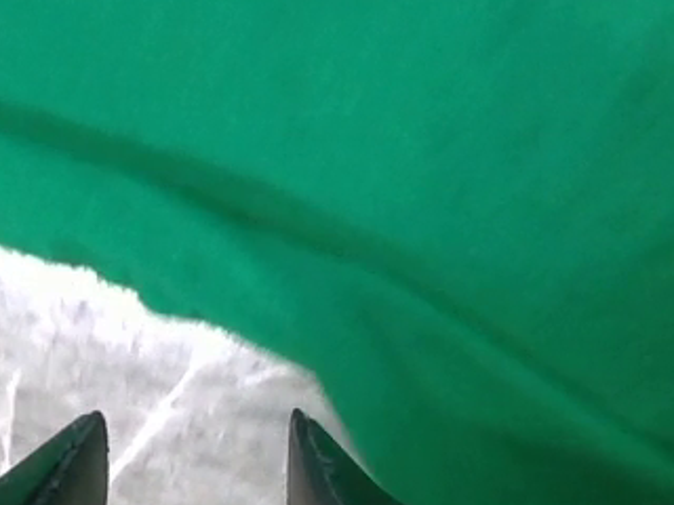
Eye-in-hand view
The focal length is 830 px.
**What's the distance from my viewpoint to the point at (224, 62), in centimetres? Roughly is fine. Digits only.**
20

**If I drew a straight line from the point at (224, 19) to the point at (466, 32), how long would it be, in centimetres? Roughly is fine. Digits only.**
6

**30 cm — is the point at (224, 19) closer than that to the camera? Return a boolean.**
true

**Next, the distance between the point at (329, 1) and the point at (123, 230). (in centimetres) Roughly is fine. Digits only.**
7

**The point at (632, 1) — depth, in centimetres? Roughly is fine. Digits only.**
19

